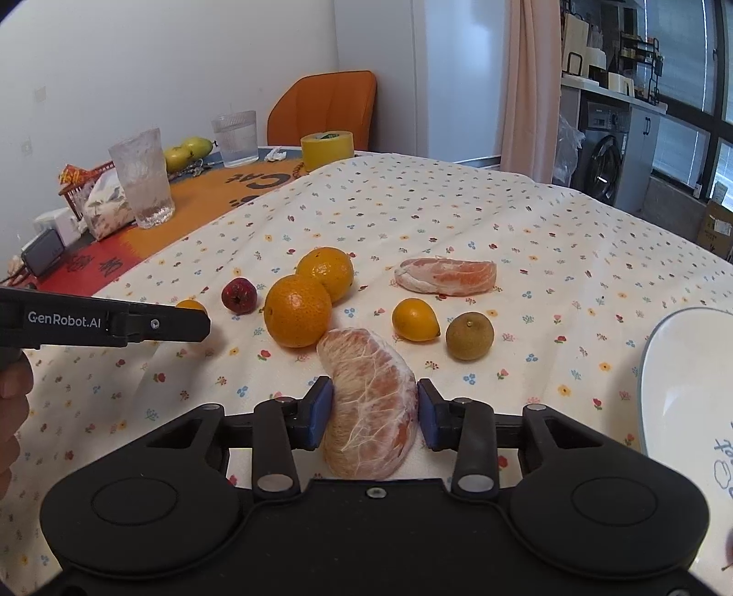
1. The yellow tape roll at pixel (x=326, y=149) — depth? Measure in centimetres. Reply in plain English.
Along the camera's viewing axis, the yellow tape roll at pixel (x=326, y=149) is 45.7 cm out.
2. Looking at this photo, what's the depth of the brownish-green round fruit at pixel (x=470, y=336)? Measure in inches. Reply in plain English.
The distance between the lens and the brownish-green round fruit at pixel (x=470, y=336) is 7.0 in.
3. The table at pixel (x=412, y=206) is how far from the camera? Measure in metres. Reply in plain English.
The range from the camera to the table at pixel (x=412, y=206) is 0.353 m.
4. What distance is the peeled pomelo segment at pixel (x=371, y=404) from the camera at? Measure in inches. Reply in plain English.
The peeled pomelo segment at pixel (x=371, y=404) is at a depth of 5.0 in.
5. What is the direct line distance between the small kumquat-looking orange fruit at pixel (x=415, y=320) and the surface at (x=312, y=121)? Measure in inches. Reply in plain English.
distance from the small kumquat-looking orange fruit at pixel (x=415, y=320) to the surface at (x=312, y=121) is roughly 43.4 in
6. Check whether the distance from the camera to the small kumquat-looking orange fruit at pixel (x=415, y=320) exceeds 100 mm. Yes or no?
Yes.
